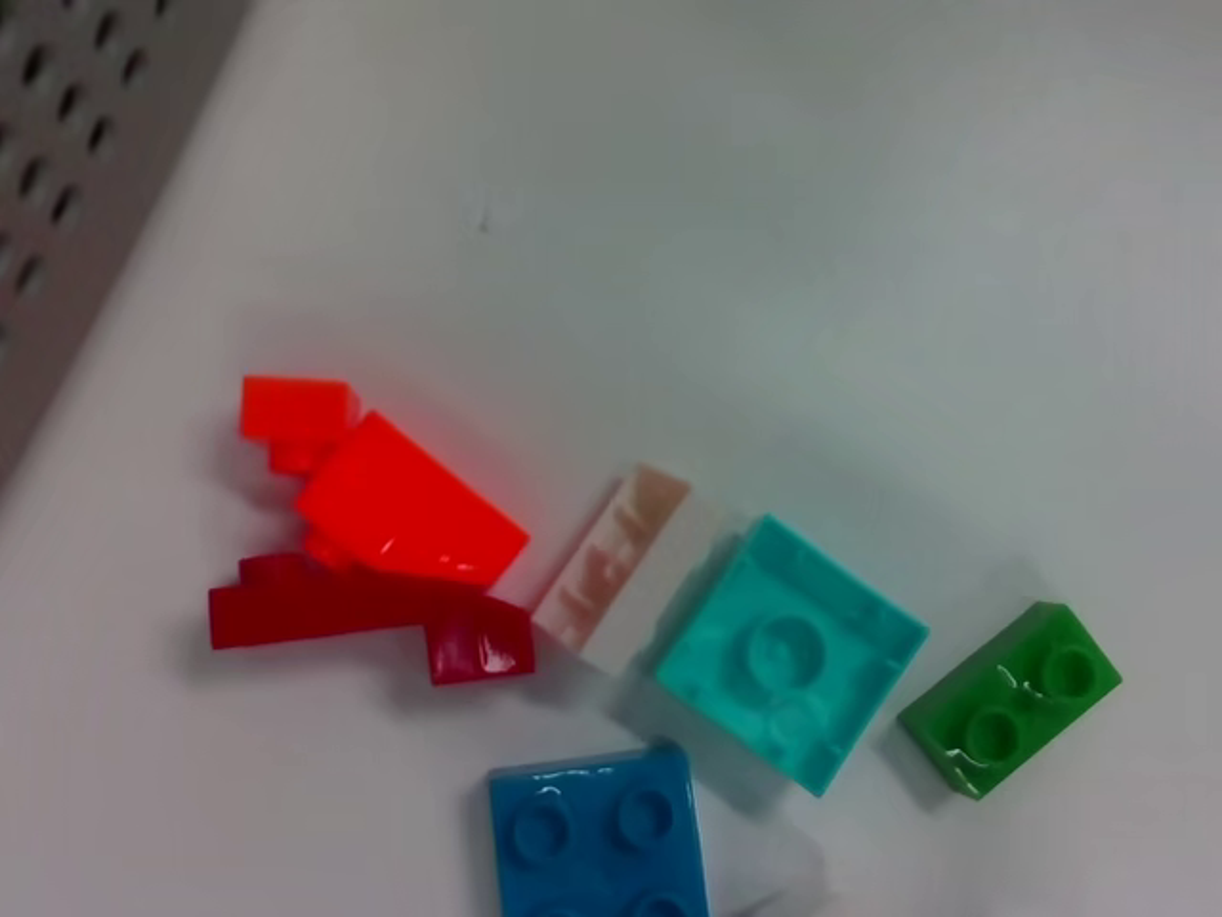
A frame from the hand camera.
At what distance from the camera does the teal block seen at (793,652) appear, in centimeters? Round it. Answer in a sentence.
Measured from the camera, the teal block seen at (793,652) is 18 cm away.
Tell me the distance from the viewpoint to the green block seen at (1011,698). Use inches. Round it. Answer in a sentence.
In camera coordinates, the green block seen at (1011,698) has a depth of 7 in.
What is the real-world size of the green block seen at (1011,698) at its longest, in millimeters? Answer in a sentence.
The overall length of the green block seen at (1011,698) works out to 33 mm.
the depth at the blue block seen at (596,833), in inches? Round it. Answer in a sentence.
The camera sees the blue block seen at (596,833) at a depth of 7 in.
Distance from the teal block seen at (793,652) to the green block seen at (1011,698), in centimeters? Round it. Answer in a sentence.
Taking depth into account, the green block seen at (1011,698) and the teal block seen at (793,652) are 4 cm apart.
